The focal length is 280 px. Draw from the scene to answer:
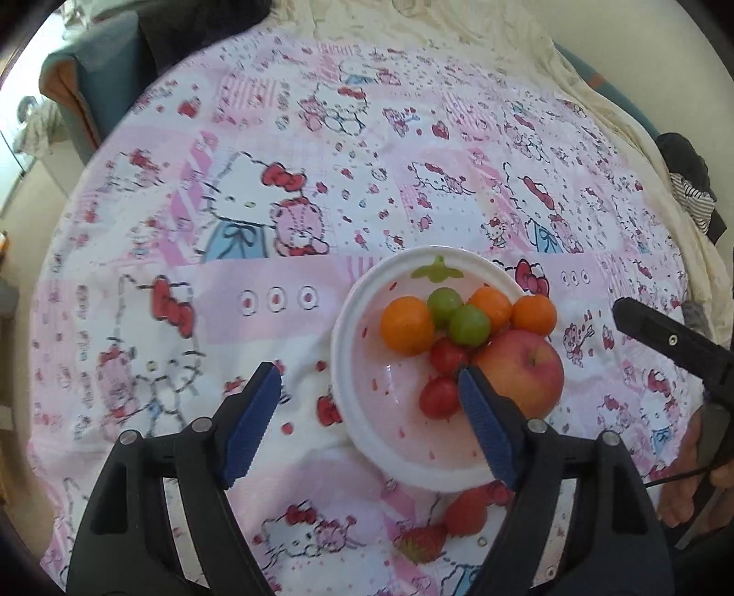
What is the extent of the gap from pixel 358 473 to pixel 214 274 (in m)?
0.173

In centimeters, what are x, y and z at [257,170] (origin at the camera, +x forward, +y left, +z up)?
(24.0, 10.7, 11.9)

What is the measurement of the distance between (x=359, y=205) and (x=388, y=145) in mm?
107

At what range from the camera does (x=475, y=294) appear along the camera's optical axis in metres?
0.222

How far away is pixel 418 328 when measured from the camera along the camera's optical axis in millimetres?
193

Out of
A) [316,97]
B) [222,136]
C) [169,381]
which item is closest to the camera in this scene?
[169,381]

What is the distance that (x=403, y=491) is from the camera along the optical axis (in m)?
0.170

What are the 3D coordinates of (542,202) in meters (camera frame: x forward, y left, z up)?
(0.309, -0.229, 0.121)

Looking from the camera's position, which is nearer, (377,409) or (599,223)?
(377,409)

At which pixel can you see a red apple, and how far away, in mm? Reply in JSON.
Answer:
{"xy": [525, 372], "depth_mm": 158}

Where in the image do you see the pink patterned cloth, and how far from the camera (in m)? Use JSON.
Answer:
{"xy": [275, 206], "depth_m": 0.219}

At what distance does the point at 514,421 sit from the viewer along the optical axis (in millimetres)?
74

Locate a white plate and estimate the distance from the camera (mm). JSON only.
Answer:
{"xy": [348, 321], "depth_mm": 196}

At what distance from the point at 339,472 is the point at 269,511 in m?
0.056

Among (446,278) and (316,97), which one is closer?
(446,278)

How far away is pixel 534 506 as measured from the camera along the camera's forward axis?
42 mm

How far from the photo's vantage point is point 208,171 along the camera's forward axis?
218mm

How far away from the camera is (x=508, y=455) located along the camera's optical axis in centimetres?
6.4

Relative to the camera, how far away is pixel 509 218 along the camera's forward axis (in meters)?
0.276

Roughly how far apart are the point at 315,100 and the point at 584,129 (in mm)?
738
